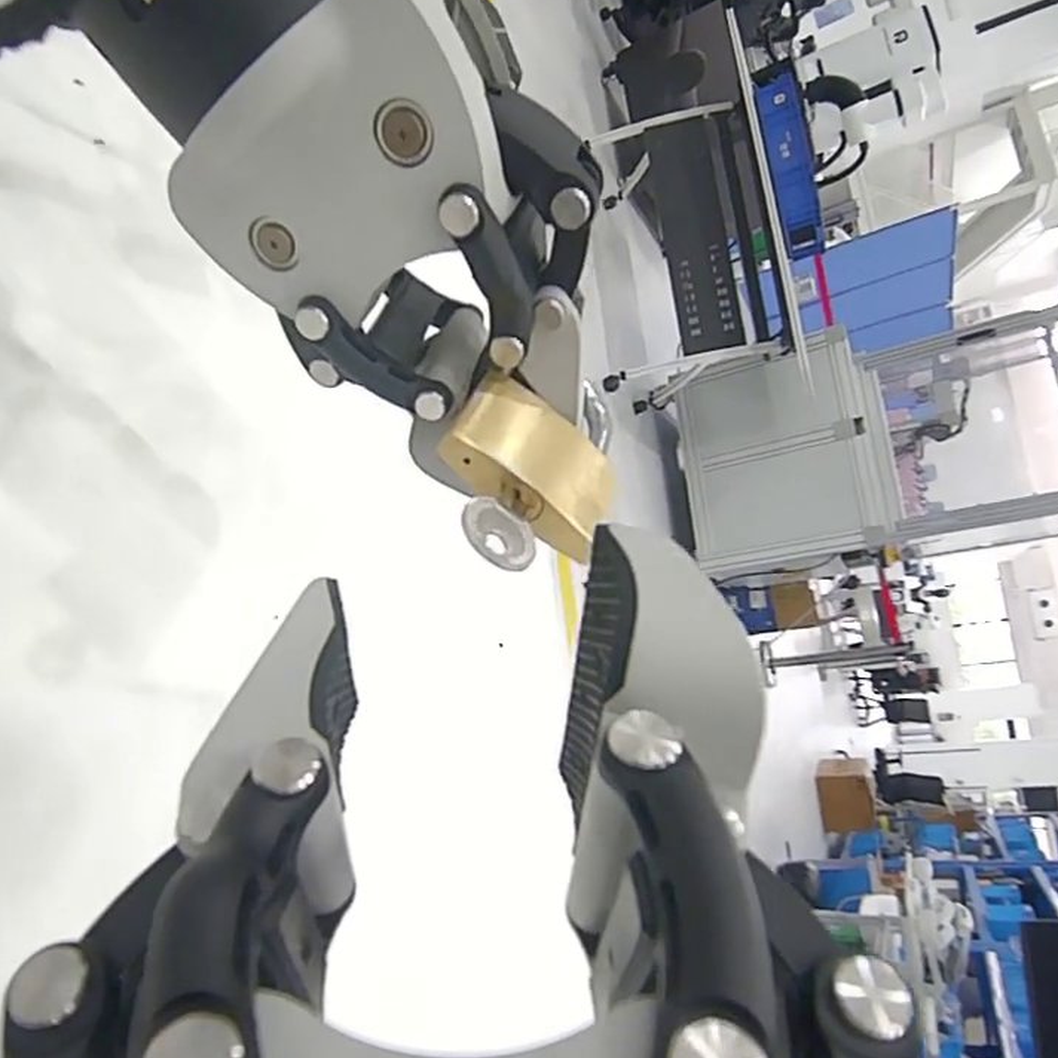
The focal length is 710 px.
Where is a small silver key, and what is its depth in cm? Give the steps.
Location: (497, 531)
Edge pixels: (463, 510), (531, 560)
Size in the image = sqrt((531 - 463)**2 + (560 - 510)**2) = 84 px
Physical size ~ 2.4 cm
Distance from the camera = focal length * physical size / size in the image = 710 * 2.4 / 84 = 20.3 cm
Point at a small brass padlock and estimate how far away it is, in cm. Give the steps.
Location: (537, 462)
Edge pixels: (506, 508), (568, 419)
Size in the image = sqrt((568 - 506)**2 + (508 - 419)**2) = 108 px
Physical size ~ 2.8 cm
Distance from the camera = focal length * physical size / size in the image = 710 * 2.8 / 108 = 18.4 cm
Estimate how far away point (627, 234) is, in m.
3.18
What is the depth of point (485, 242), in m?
0.15
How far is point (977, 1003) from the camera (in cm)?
317.1
